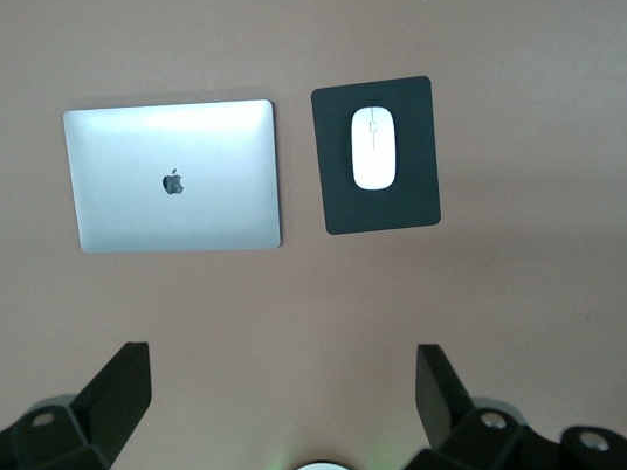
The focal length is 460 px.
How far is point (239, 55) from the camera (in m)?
0.628
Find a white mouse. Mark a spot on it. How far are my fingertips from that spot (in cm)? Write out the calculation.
Where the fingertips would meet: at (282, 368), depth ~ 16.4 cm
White mouse: at (373, 136), depth ~ 61.0 cm
Ahead = object depth - fingertip depth = 61.0 - 16.4 = 44.6 cm
Right of the fingertips ~ 9.4 cm
Down from the fingertips ~ -14.4 cm
Straight-line distance = sqrt(ahead**2 + right**2 + down**2) = sqrt(44.6**2 + 9.4**2 + (-14.4)**2) = 47.8 cm
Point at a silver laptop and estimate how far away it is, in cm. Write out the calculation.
Pixel: (179, 177)
Edges: (72, 185), (275, 173)
Size in the image = sqrt((275 - 72)**2 + (185 - 173)**2) = 203 px
True size ~ 30.5 cm
Depth = focal length * true size / size in the image = 460 * 30.5 / 203 = 69.1 cm
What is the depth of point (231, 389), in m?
0.715
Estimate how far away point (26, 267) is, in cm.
70.1
